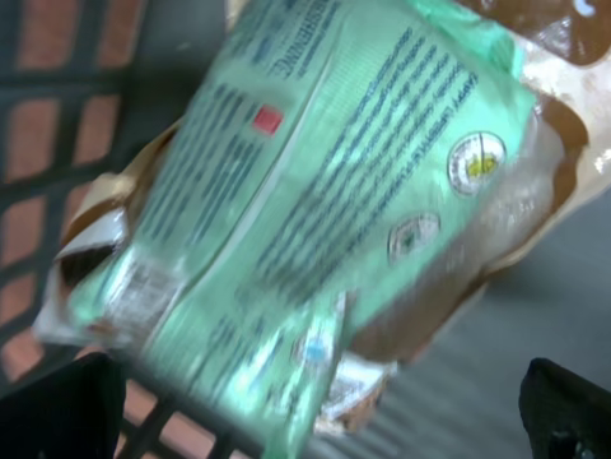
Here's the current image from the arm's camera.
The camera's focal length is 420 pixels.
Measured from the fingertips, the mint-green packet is 6 cm away.
